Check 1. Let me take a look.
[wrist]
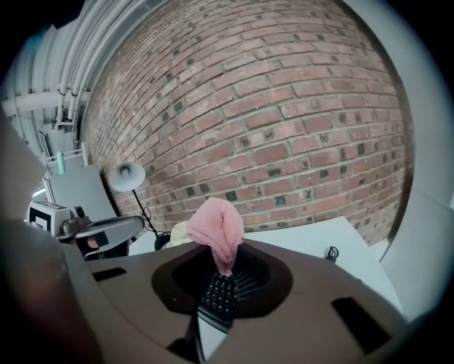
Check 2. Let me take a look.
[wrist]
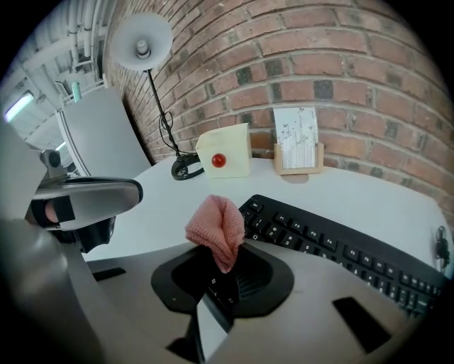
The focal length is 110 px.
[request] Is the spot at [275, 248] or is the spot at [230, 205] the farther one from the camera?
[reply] The spot at [230, 205].
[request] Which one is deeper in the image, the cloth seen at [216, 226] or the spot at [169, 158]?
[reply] The spot at [169, 158].
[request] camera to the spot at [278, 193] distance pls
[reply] 17.8 centimetres.
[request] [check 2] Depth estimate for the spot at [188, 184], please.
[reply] 28.1 centimetres.
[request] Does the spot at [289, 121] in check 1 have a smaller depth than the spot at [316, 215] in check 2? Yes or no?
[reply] No.
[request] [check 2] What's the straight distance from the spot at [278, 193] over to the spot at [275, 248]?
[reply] 12.3 centimetres.
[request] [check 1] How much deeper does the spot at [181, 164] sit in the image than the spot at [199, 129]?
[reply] 7.0 centimetres.
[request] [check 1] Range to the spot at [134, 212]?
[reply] 69.6 centimetres.
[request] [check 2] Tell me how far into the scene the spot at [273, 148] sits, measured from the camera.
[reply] 27.6 centimetres.
